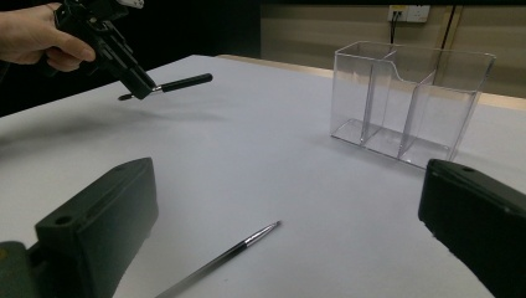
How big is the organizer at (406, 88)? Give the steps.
Real size: about 12.5 cm
Edge pixels: (333, 98), (471, 112)
Apparent size = sqrt((471 - 333)^2 + (112 - 98)^2) = 139 px
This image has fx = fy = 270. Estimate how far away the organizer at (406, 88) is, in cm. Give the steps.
Depth = focal length * real size / apparent size = 270 * 12.5 / 139 = 24.3 cm
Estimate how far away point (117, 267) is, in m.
0.065
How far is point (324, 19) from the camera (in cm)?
152.1
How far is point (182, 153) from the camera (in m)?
0.323
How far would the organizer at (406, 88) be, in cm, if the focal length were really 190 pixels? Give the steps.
Depth = focal length * real size / apparent size = 190 * 12.5 / 139 = 17.1 cm
